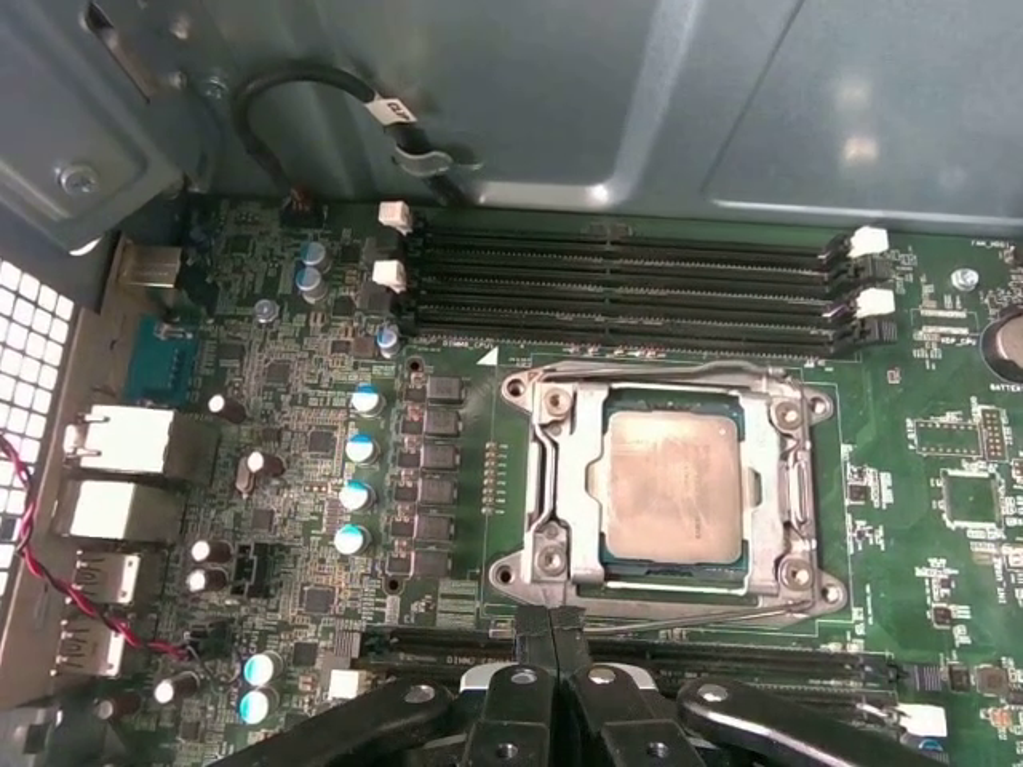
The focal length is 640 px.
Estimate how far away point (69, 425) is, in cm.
16.3
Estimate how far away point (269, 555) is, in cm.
18.5
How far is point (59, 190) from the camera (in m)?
0.140
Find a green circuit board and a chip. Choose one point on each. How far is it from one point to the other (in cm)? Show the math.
Green circuit board: at (943, 529), depth ~ 18.7 cm
Chip: at (672, 484), depth ~ 18.2 cm
Difference across the image ~ 8.4 cm
Depth difference = 18.7 - 18.2 = 0.5 cm
Straight-line distance = sqrt(difference across the image**2 + depth difference**2) = sqrt(8.4**2 + 0.5**2) = 8.4 cm
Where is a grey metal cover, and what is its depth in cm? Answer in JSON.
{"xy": [547, 481], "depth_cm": 18.6}
